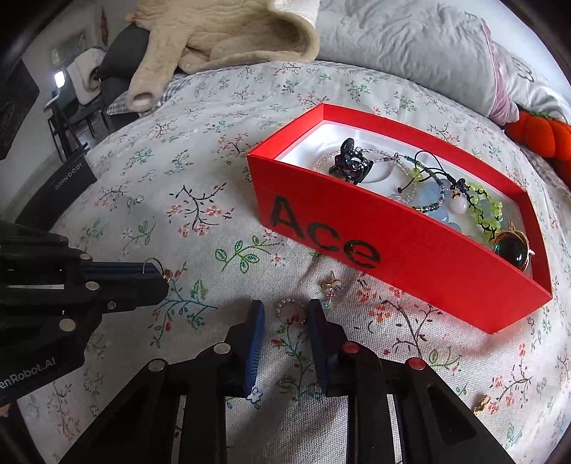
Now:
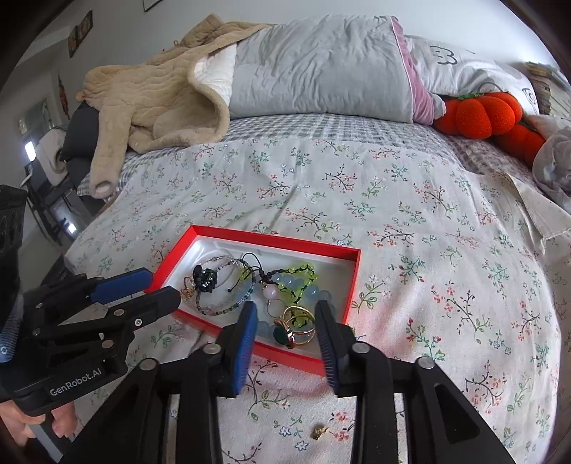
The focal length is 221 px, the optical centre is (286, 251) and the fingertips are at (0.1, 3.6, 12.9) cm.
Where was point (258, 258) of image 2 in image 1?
[437, 160]
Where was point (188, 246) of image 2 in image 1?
[314, 126]
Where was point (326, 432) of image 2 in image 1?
[488, 403]
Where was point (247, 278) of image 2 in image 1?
[427, 181]
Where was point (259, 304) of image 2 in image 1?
[451, 216]
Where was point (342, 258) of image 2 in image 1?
[509, 196]
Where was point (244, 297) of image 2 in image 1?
[439, 198]
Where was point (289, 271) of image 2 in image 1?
[471, 188]
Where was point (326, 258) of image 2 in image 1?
[496, 190]
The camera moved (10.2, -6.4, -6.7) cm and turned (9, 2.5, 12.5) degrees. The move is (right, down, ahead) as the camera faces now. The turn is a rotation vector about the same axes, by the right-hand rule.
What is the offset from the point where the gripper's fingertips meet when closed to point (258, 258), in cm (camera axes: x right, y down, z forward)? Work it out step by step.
Match in image 1: (437, 160)
Lens distortion: too large to triangulate
Estimated depth ~ 20.2 cm
Right of the camera = (x - centre x) * depth / focal length = (258 - 286) * 20.2 / 221 = -2.6 cm
Down from the camera = (y - centre y) * depth / focal length = (258 - 251) * 20.2 / 221 = 0.6 cm
From the fingertips = (right, down, depth) - fingertips = (-2.6, 0.6, 20.2) - (0.1, 3.6, 12.9) = (-2.7, -3.0, 7.3) cm
Between the fingers? no
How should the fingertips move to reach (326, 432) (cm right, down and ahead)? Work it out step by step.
Match in image 1: (488, 403)
Lens distortion: too large to triangulate
Estimated depth ~ 12.3 cm
Right of the camera ~ 3.0 cm
Down from the camera ~ 13.7 cm
From the fingertips = (right, down, depth) - fingertips = (3.0, 13.7, 12.3) - (0.1, 3.6, 12.9) = (2.9, 10.1, -0.6) cm
Between the fingers? no
